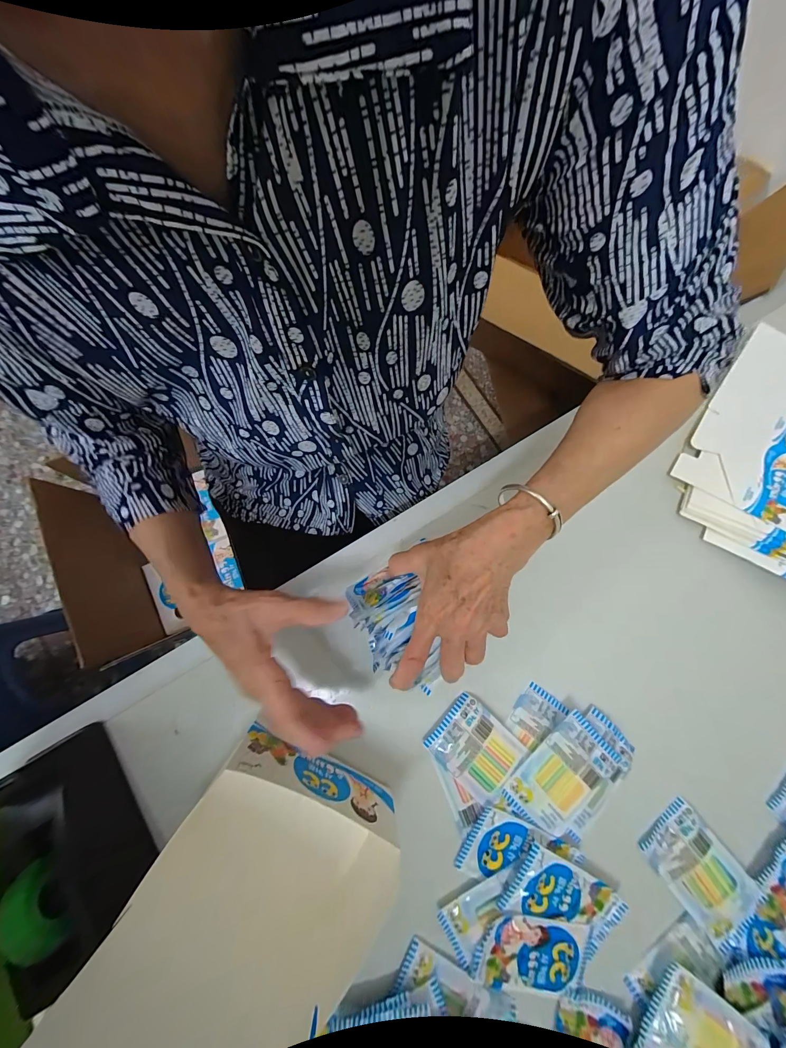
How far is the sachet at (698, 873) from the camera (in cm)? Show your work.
Endpoints: (656, 819), (741, 922)
Actual span ≈ 12.6 cm
Span in pixels = √((741 - 656)² + (922 - 819)²) = 134 px
Focal length ≈ 340 px
Depth = focal length × actual span / span in pixels = 340 × 12.6 / 134 = 32.0 cm
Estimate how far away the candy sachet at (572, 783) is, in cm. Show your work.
Endpoints: (597, 727), (523, 819)
Actual span ≈ 10.9 cm
Span in pixels = √((597 - 523)² + (819 - 727)²) = 118 px
Depth = focal length × actual span / span in pixels = 340 × 10.9 / 118 = 31.4 cm
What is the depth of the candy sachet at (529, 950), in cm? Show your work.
Endpoints: (474, 956), (584, 956)
Actual span ≈ 9.5 cm
Span in pixels = 584 - 474 = 110 px
Depth = focal length × actual span / span in pixels = 340 × 9.5 / 110 = 29.4 cm
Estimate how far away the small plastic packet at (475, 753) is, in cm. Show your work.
Endpoints: (452, 810), (520, 743)
Actual span ≈ 9.1 cm
Span in pixels = √((520 - 452)² + (810 - 743)²) = 95 px
Depth = focal length × actual span / span in pixels = 340 × 9.1 / 95 = 32.6 cm
